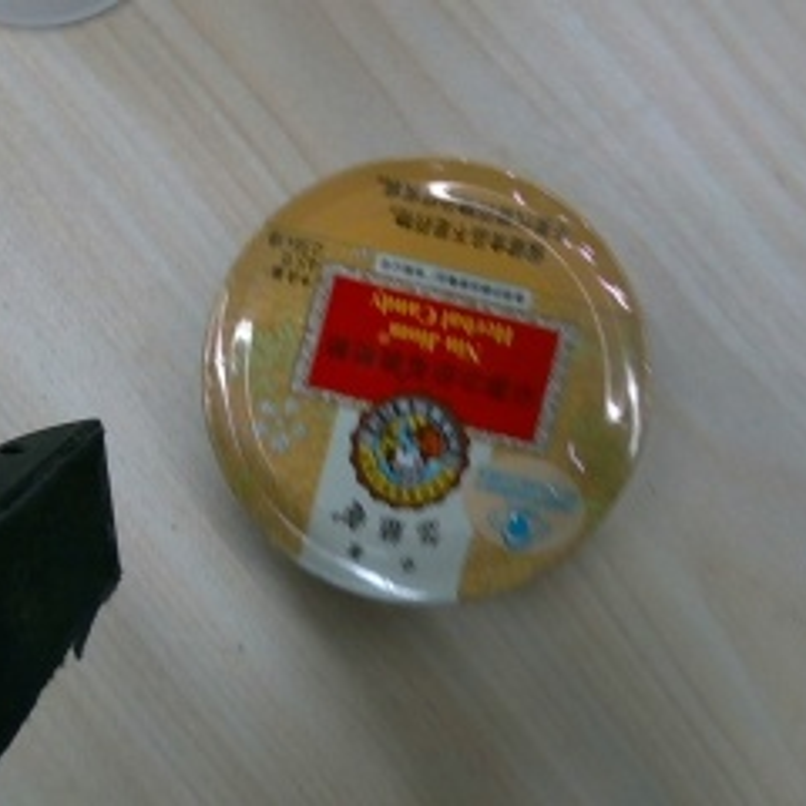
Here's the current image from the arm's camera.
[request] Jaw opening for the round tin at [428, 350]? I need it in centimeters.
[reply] It measures about 7.1 cm.
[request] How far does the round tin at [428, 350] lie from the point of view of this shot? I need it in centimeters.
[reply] I'd estimate 11.7 cm.
